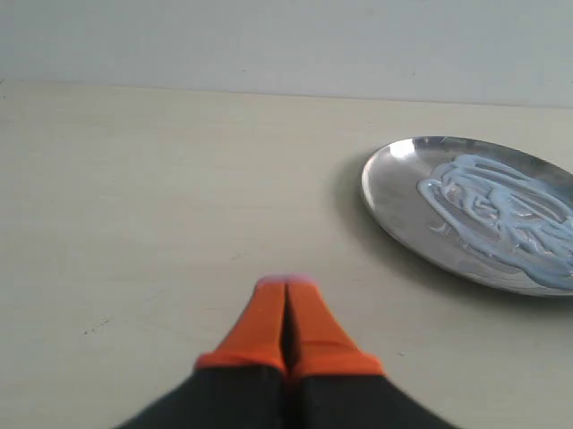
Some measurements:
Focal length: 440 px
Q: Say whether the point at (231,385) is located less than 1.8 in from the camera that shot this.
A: Nope.
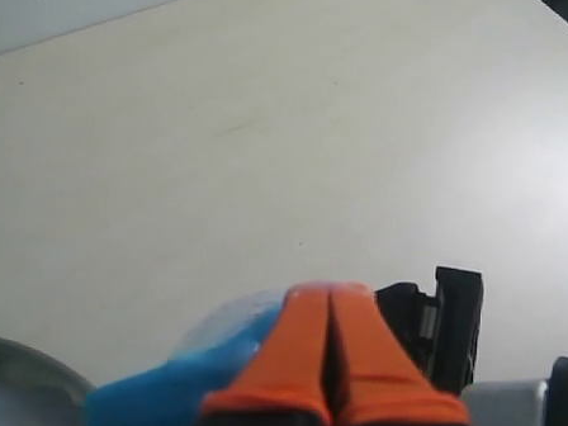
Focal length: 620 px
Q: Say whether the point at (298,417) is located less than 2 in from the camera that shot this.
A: Nope.
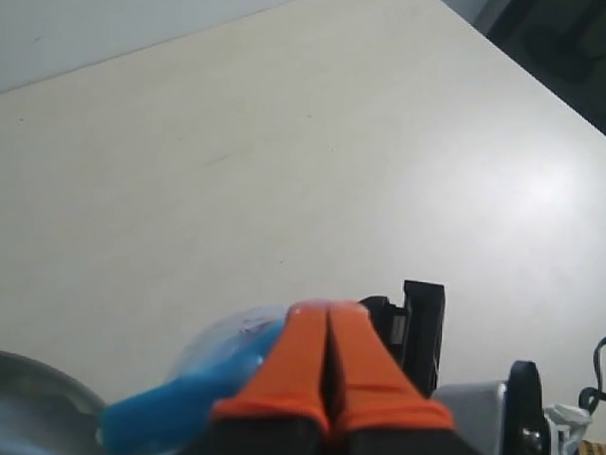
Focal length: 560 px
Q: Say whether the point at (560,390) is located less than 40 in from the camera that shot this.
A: Yep.
